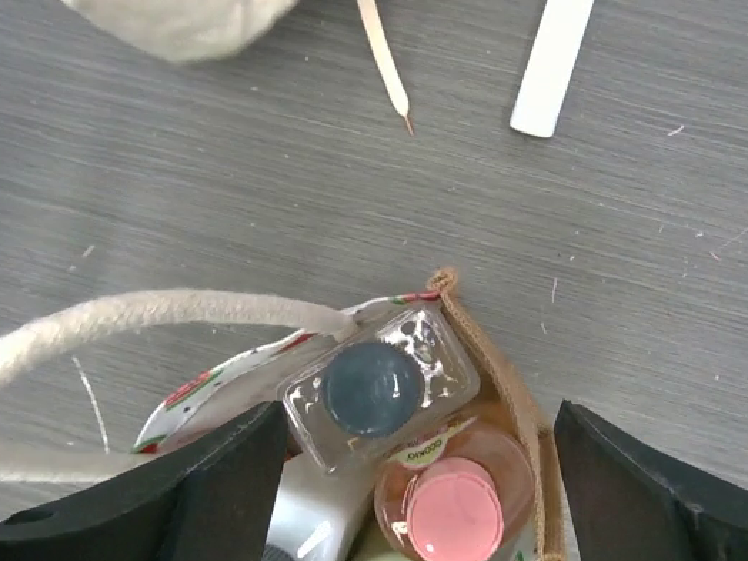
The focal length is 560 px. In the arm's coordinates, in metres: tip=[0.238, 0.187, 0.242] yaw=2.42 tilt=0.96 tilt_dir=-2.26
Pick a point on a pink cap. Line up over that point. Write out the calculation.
Pink cap: pixel (456, 524)
Going straight down, the gripper lands at: (429, 410)
Gap right in the image ≈ 0.010 m
Gap up in the image ≈ -0.038 m
Image right, in the arm's axes = (cos(yaw), sin(yaw)) = (cos(2.42), sin(2.42)) = (-0.751, 0.661)
Image up, in the arm's axes = (-sin(yaw), cos(yaw)) = (-0.661, -0.751)
Move = gap right × image right + gap up × image up = 0.010 × (-0.751, 0.661) + (-0.038) × (-0.661, -0.751) = (0.018, 0.035) m
Goal = tip + move = (0.238, 0.187) + (0.018, 0.035) = (0.256, 0.222) m
Distance to move = √(0.018² + 0.035²) = 0.039 m
Lined up to begin with (within 0.02 m)? 0.039 ≥ 0.02, so no
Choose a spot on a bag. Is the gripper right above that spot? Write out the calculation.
Bag: pixel (243, 381)
Going straight down, the gripper lands at: (429, 410)
Gap right in the image ≈ -0.081 m
Gap up in the image ≈ 0.012 m
Image right, in the arm's axes = (cos(yaw), sin(yaw)) = (cos(2.42), sin(2.42)) = (-0.751, 0.661)
Image up, in the arm's axes = (-sin(yaw), cos(yaw)) = (-0.661, -0.751)
Move = gap right × image right + gap up × image up = -0.081 × (-0.751, 0.661) + 0.012 × (-0.661, -0.751) = (0.053, -0.063) m
Goal = tip + move = (0.238, 0.187) + (0.053, -0.063) = (0.291, 0.124) m
Distance to move = √(0.053² + (-0.063)²) = 0.082 m
Lined up (within 0.02 m)? 0.082 ≥ 0.02, so no
